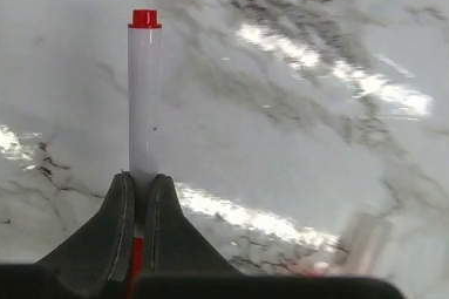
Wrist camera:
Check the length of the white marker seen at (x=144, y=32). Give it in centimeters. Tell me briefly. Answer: 5.3 cm or so.
